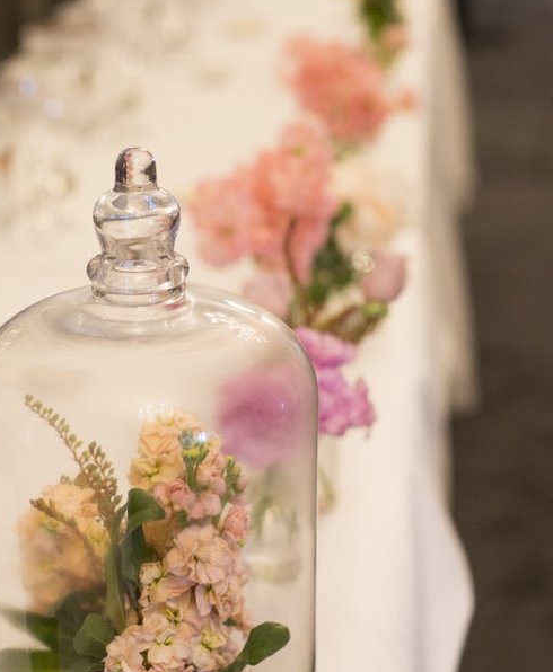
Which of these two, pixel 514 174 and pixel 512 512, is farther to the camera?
pixel 514 174

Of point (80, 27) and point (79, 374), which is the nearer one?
point (79, 374)

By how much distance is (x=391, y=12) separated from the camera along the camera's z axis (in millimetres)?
2689

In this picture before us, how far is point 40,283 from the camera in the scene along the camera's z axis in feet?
5.22

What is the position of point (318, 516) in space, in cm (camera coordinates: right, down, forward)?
(3, 14, 112)

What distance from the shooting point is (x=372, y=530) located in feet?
3.63

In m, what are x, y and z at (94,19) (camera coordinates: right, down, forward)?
(-0.38, -0.65, 2.86)

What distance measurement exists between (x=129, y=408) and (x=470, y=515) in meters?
2.00

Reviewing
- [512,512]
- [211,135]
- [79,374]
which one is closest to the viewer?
[79,374]

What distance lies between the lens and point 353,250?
132 centimetres

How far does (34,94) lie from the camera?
225cm

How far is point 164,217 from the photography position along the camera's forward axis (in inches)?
28.5

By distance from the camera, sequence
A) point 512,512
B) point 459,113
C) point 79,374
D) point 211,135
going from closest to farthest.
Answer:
point 79,374
point 211,135
point 512,512
point 459,113

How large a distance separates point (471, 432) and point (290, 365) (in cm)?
224

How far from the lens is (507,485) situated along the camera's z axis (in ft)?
9.09

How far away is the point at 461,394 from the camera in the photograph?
2.99 m

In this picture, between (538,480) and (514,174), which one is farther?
(514,174)

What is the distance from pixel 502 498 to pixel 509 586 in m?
0.32

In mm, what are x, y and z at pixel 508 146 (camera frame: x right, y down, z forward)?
(866, -710, 5202)

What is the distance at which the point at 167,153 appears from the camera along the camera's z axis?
210 centimetres

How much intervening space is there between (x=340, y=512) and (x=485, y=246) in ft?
10.1

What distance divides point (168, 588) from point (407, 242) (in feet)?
3.39

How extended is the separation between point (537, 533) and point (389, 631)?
64.9 inches
